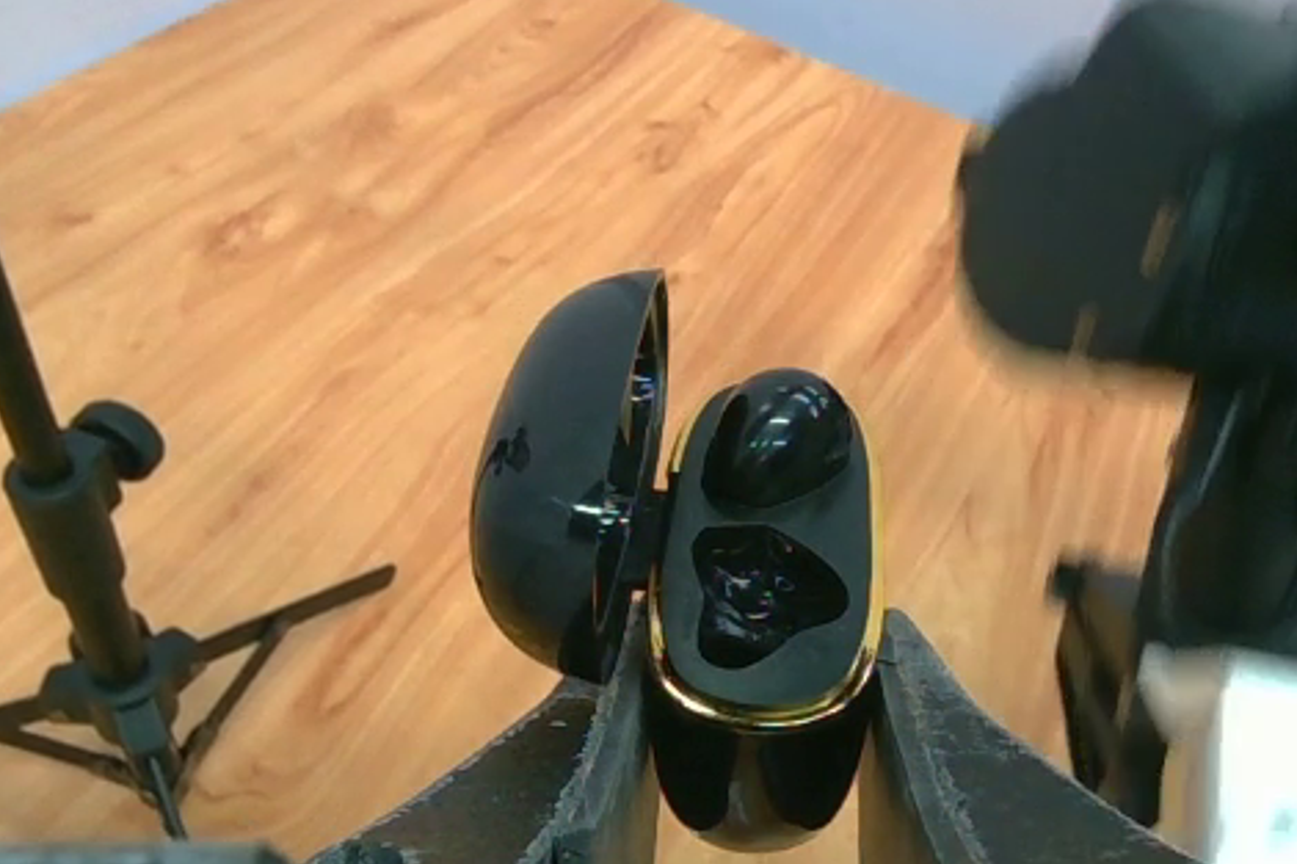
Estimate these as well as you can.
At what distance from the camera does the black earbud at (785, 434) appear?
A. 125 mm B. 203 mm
A
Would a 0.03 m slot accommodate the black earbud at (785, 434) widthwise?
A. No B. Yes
B
